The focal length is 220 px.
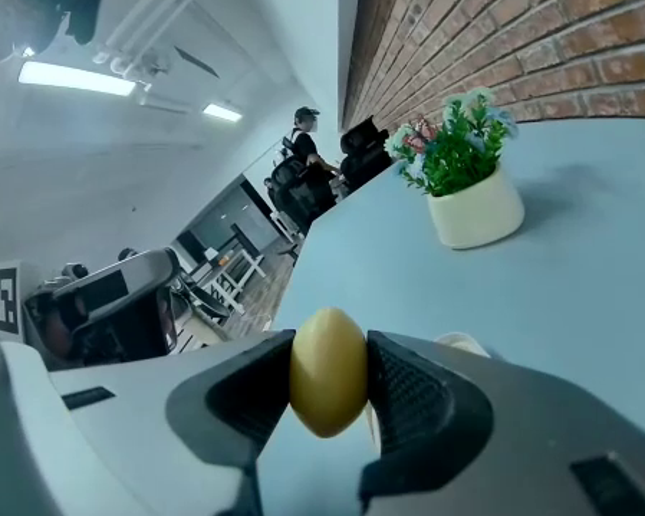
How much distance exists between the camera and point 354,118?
2.437 m

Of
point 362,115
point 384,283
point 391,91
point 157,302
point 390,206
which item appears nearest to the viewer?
point 157,302

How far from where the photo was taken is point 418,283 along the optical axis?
0.938ft

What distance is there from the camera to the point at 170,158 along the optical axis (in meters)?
3.808

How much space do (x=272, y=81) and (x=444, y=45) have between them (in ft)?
14.662

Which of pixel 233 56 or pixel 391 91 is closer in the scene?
pixel 391 91

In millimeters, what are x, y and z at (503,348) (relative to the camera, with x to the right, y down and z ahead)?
(152, 83, 148)

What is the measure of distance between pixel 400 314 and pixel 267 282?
3707 millimetres

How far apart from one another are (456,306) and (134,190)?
5.680 meters

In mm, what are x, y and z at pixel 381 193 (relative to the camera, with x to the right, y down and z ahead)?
(219, -238, 758)

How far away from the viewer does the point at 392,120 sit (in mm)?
1301

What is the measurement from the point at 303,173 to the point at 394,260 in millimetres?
1208

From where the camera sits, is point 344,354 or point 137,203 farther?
point 137,203

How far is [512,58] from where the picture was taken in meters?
0.255

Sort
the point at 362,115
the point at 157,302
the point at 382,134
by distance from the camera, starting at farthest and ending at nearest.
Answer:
the point at 362,115 → the point at 382,134 → the point at 157,302

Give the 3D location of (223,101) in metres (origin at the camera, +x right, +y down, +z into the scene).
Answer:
(-1.750, -2.603, 2.948)

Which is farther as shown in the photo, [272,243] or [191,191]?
[272,243]

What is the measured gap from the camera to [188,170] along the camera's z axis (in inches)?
157.39

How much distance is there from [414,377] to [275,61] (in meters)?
4.466

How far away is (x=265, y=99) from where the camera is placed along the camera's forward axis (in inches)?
147.33

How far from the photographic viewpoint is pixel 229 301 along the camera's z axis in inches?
136.66

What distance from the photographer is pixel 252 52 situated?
2293 millimetres

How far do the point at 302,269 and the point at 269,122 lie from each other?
4460 mm
